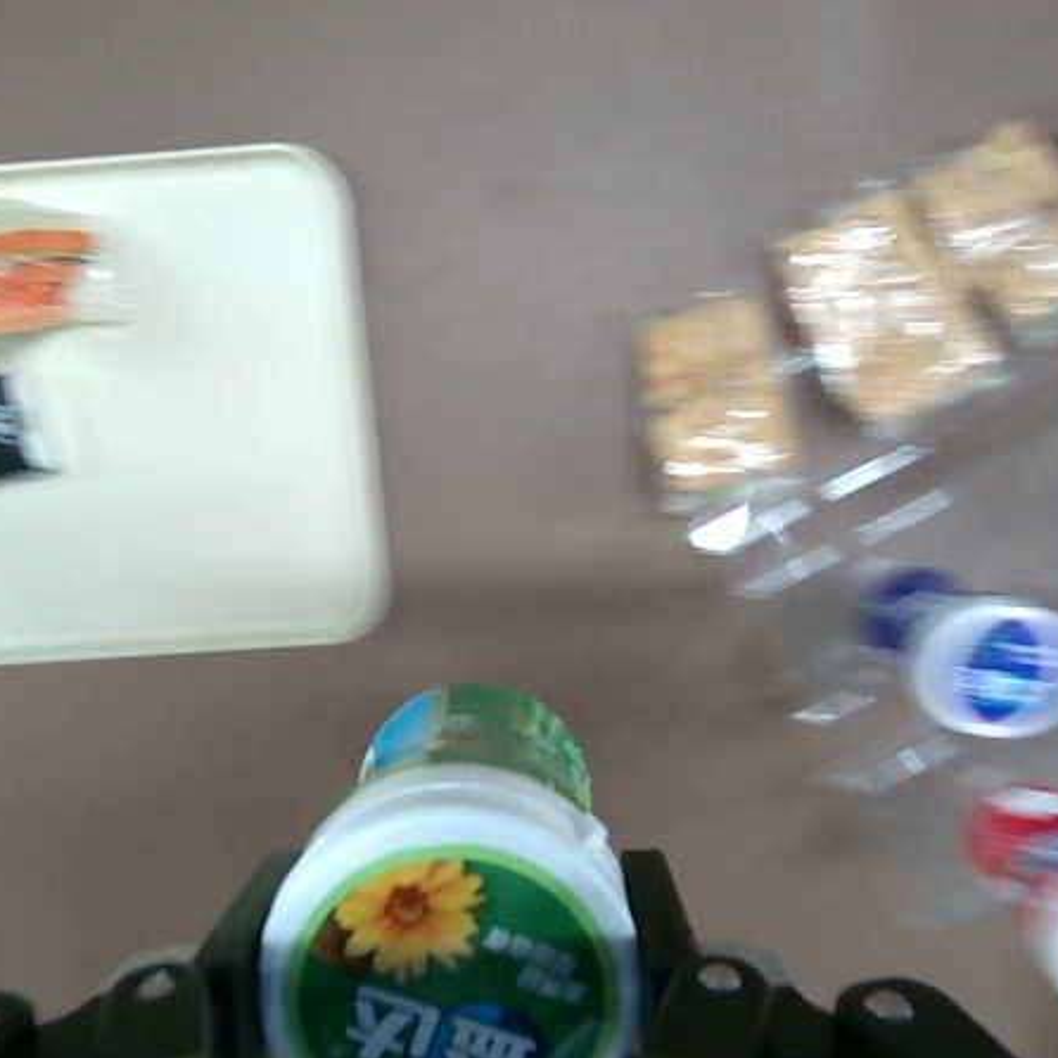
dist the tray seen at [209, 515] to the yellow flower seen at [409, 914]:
43.4 centimeters.
